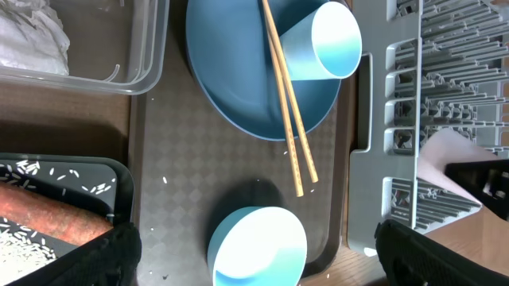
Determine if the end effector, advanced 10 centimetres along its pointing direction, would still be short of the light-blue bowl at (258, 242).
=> yes
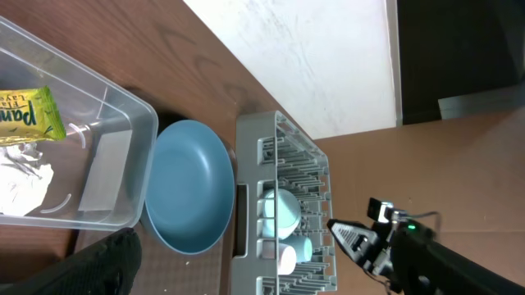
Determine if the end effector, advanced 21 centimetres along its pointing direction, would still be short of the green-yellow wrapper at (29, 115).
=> no
